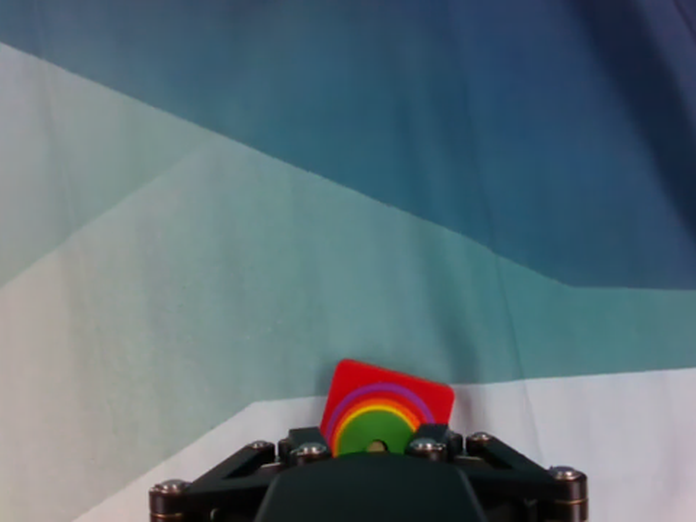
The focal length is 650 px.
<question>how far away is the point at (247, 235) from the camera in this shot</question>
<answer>33.5 cm</answer>
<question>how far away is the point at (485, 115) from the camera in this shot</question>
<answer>33.1 cm</answer>
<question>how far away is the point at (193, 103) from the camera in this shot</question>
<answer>34.3 cm</answer>
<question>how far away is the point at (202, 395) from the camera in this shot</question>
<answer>32.9 cm</answer>
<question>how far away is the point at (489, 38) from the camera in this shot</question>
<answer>33.5 cm</answer>
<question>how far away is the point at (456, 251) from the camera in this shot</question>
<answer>32.6 cm</answer>
